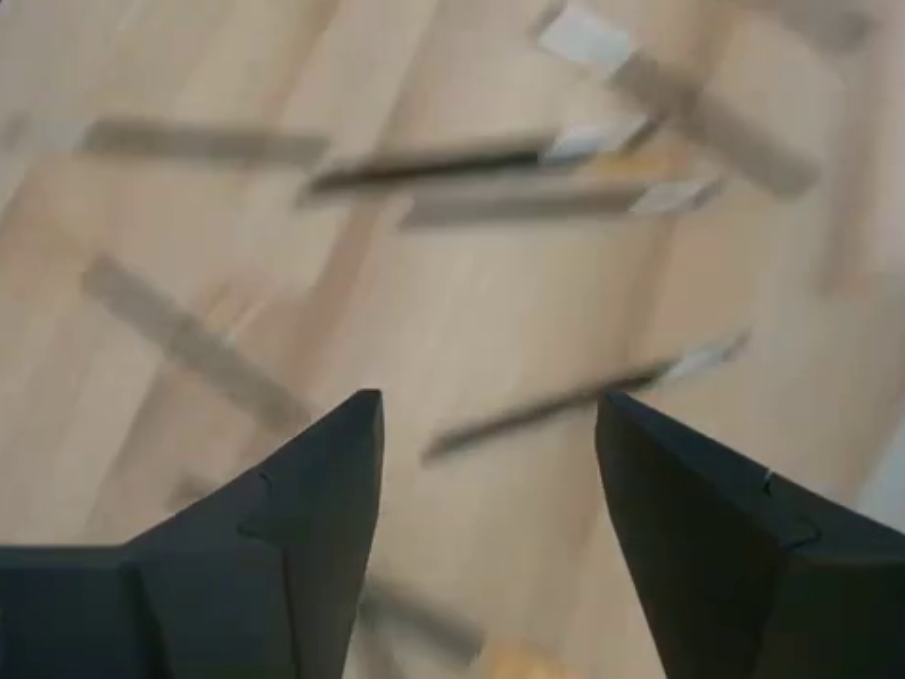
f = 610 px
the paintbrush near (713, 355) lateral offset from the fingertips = 106 millimetres right
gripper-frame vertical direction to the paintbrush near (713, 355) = down
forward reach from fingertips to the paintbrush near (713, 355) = 147 millimetres
